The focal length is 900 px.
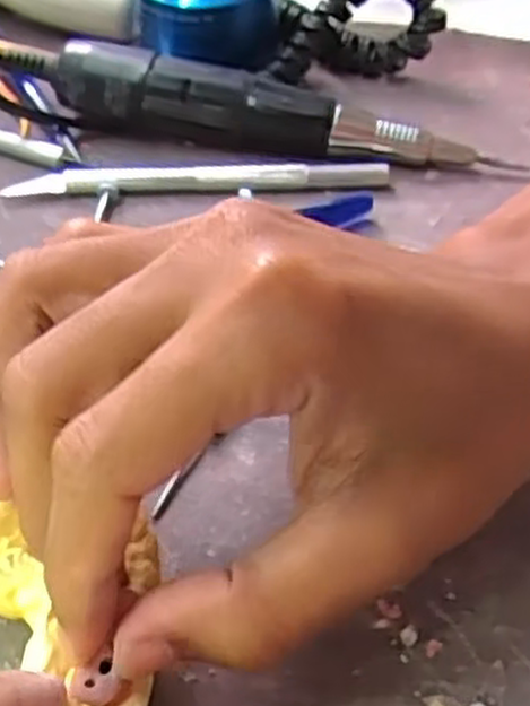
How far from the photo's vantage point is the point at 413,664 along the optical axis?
8.10 inches

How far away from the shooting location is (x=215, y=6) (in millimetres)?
356

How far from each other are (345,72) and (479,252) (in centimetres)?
18.0

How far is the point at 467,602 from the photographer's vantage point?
0.22 meters

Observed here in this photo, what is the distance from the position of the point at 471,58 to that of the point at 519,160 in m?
0.07

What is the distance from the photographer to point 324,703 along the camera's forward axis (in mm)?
198

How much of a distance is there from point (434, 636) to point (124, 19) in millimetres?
298

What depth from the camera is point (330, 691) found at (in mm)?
200

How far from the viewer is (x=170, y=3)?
14.11 inches

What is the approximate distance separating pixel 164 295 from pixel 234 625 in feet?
0.21

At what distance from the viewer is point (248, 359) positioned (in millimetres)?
156

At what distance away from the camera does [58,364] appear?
0.17m

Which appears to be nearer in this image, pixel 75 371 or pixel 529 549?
pixel 75 371

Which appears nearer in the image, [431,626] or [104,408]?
[104,408]

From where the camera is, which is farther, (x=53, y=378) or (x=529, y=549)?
(x=529, y=549)

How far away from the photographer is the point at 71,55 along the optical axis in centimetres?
34.2

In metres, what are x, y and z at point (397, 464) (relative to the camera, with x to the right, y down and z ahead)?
(0.025, 0.022, 0.174)

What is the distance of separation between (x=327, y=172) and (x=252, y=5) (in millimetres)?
84

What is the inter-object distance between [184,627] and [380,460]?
49 millimetres

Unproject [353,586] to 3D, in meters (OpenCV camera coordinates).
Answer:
(0.016, 0.045, 0.173)

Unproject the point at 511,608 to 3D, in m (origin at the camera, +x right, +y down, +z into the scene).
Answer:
(0.057, 0.061, 0.217)
